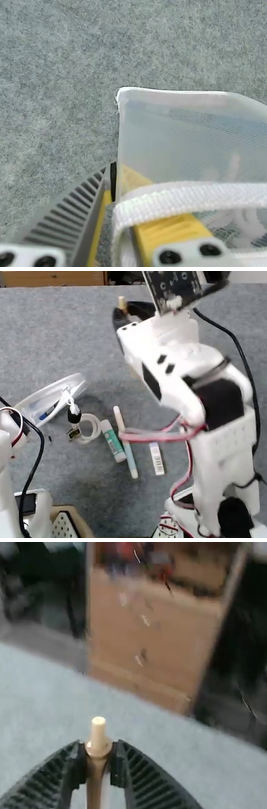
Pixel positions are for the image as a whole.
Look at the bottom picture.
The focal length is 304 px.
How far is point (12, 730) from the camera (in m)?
0.477
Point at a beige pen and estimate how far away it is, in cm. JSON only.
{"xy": [97, 738], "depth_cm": 12.9}
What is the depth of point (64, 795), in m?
0.100
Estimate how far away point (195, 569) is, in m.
1.182
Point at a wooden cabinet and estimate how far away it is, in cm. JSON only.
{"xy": [162, 623], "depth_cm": 121.4}
